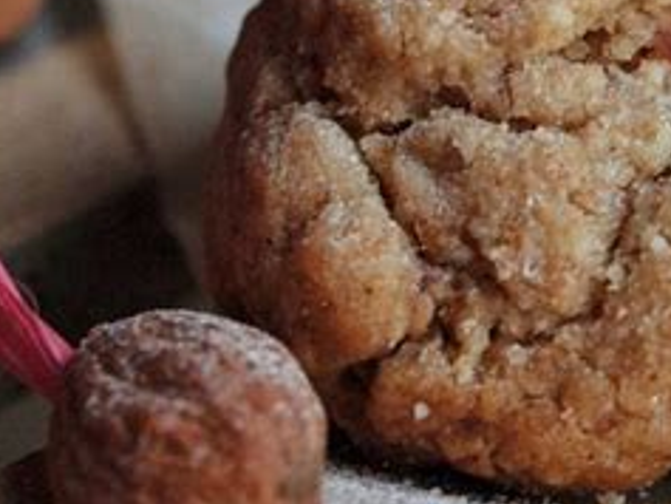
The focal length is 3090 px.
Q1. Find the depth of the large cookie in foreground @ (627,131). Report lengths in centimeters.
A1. approx. 19.7 cm

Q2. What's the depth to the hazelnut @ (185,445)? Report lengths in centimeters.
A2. approx. 18.0 cm

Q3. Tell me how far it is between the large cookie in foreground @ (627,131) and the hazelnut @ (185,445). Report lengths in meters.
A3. approx. 0.035 m

